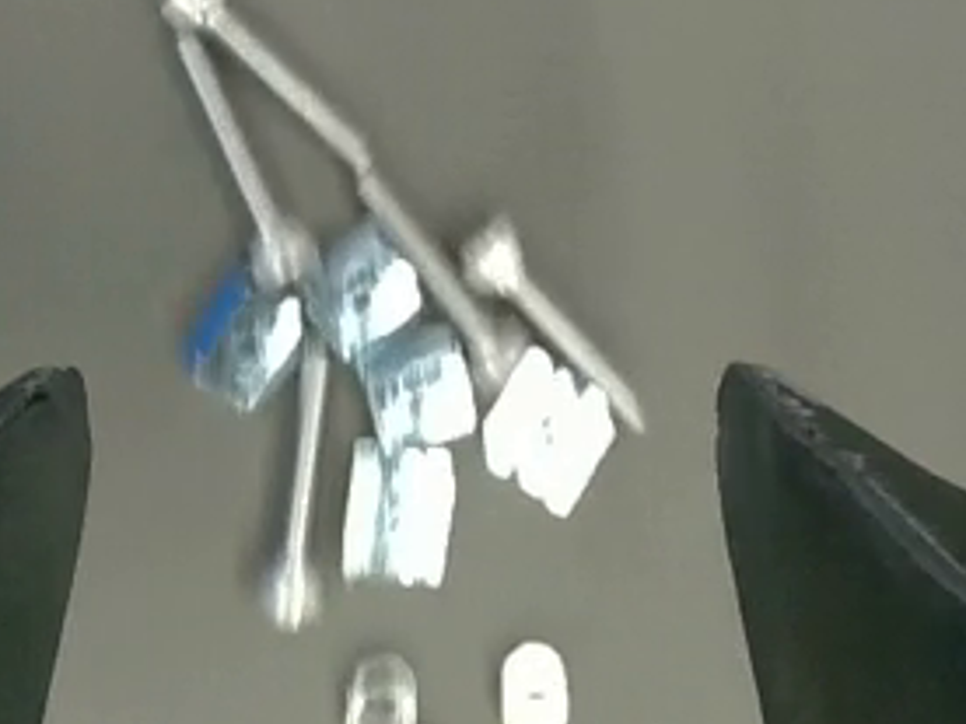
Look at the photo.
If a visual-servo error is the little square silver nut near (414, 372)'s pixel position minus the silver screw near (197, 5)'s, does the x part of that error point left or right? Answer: right
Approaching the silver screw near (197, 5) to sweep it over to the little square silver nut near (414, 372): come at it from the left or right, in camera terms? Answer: left
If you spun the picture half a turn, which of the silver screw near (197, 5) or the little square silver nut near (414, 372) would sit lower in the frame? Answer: the silver screw
